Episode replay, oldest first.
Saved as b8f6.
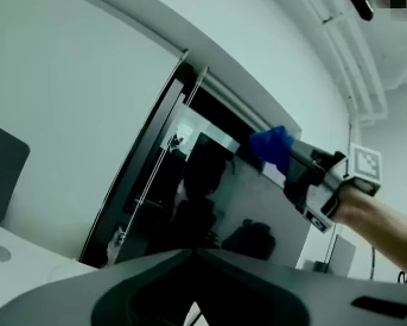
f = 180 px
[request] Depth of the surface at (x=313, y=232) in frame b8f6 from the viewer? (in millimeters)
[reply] 1203 mm
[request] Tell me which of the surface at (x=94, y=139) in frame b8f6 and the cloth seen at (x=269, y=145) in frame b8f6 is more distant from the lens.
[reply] The surface at (x=94, y=139) in frame b8f6
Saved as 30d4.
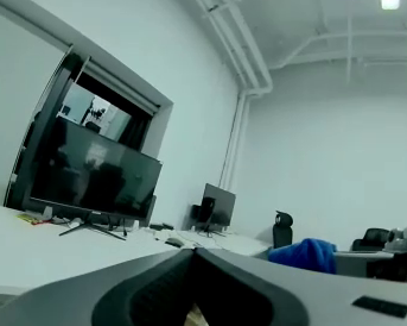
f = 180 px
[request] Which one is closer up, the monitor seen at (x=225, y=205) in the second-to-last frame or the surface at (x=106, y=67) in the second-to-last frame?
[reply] The monitor seen at (x=225, y=205) in the second-to-last frame
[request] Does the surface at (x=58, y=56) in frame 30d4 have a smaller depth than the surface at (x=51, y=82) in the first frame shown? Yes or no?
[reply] No
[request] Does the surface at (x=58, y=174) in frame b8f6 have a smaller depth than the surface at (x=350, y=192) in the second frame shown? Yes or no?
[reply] Yes
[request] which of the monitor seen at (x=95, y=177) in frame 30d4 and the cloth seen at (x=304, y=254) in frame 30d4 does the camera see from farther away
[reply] The monitor
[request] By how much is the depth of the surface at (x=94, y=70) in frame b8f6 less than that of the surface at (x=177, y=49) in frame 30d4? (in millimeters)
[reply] 812 mm
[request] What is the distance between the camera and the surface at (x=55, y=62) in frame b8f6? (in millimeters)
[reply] 520 mm
